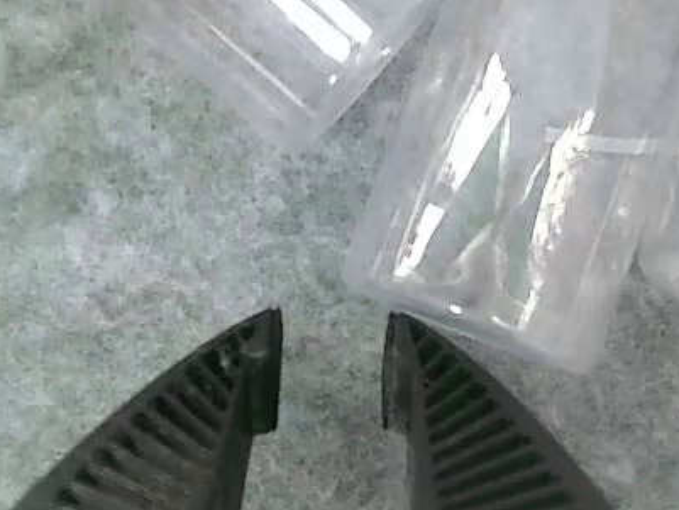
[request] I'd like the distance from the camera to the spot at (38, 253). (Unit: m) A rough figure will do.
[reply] Somewhere near 0.14 m.
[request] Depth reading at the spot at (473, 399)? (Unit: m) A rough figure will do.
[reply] 0.12 m.
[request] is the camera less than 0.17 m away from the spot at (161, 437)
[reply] yes
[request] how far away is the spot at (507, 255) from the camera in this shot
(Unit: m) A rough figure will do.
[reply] 0.14 m from the camera.
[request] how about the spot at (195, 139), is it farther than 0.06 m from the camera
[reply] yes
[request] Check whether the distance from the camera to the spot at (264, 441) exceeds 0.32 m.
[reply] no
